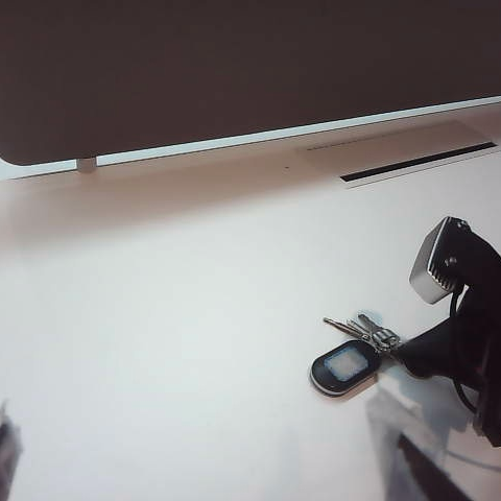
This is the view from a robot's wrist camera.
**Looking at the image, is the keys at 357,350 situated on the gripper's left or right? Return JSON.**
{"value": "right"}

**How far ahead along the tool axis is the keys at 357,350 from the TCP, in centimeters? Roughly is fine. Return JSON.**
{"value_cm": 26}

